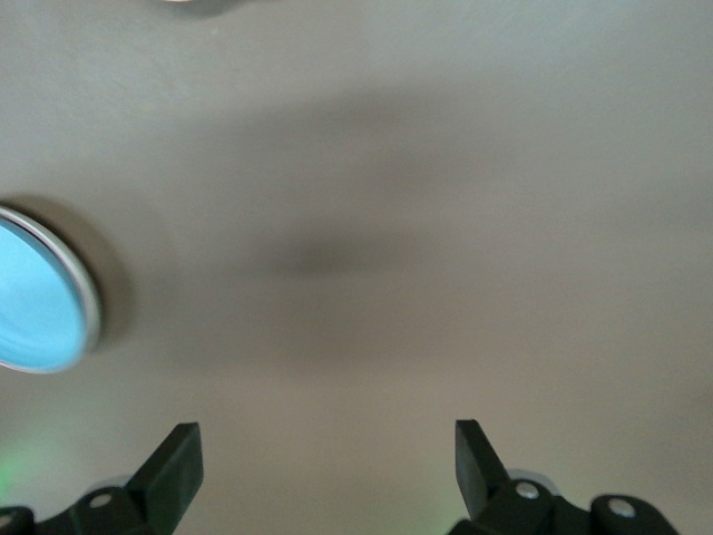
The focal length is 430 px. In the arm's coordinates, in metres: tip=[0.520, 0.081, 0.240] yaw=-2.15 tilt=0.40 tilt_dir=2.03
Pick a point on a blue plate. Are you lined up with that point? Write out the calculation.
Blue plate: at (48, 292)
Where the gripper would land: (402, 216)
Offset right in the picture ≈ -0.368 m
Offset up in the picture ≈ -0.095 m
Picture right, in the arm's axes = (cos(yaw), sin(yaw)) = (cos(-2.15), sin(-2.15)) = (-0.547, -0.837)
Picture up, in the arm's axes = (-sin(yaw), cos(yaw)) = (0.837, -0.547)
Move = offset right * picture right + offset up * picture up = -0.368 * (-0.547, -0.837) + (-0.095) * (0.837, -0.547) = (0.122, 0.360) m
New position = tip + move = (0.520, 0.081) + (0.122, 0.360) = (0.642, 0.441) m
Distance to move = sqrt(0.122^2 + 0.360^2) = 0.380 m
Lined up (within 0.02 m)? 0.380 >= 0.02, so no
